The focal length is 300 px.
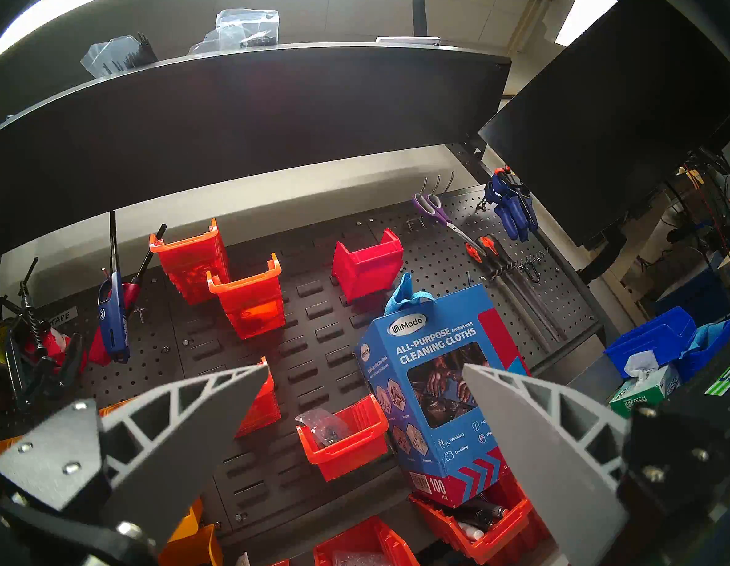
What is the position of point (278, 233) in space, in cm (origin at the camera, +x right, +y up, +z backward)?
(-19.3, 11.0, -66.4)

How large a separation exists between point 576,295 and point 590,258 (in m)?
0.327

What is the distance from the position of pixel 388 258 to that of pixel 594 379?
0.529 metres

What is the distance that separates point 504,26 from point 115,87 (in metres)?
2.052

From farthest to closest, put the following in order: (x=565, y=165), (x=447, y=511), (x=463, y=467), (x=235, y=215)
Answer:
(x=235, y=215) → (x=565, y=165) → (x=447, y=511) → (x=463, y=467)

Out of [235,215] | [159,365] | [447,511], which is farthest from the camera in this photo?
[235,215]

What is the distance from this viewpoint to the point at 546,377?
618mm

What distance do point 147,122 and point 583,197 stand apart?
0.862 metres

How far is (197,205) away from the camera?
2.621ft

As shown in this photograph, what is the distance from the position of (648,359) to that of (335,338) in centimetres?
65.2

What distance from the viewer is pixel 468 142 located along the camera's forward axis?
0.963 meters

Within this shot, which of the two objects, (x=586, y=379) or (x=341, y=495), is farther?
(x=586, y=379)

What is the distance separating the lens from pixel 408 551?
275 millimetres

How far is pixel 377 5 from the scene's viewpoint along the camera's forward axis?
3.465ft

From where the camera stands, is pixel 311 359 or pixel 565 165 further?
pixel 565 165

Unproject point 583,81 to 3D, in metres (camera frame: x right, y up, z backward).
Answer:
(0.465, 0.431, -0.534)

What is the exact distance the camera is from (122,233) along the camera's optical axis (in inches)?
28.14

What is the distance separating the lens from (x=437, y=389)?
35.5 centimetres

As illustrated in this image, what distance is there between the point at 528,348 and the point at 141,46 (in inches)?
37.15

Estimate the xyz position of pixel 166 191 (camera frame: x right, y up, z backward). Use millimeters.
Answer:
(-449, 209, -629)

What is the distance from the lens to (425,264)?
2.289ft

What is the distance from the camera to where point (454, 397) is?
1.161 ft
